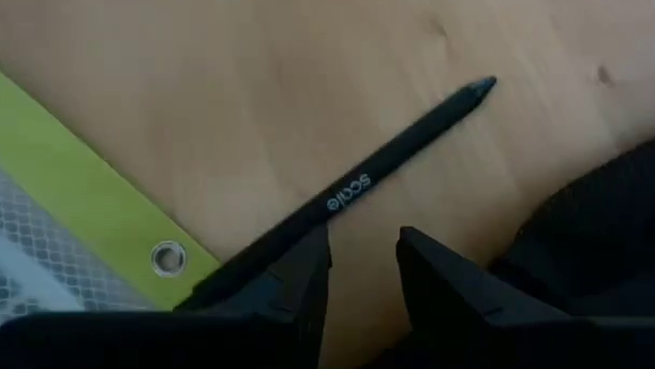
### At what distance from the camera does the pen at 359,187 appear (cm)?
13.4

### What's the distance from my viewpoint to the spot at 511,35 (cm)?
14.4

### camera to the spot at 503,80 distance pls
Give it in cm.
14.2

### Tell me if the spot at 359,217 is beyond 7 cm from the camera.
yes

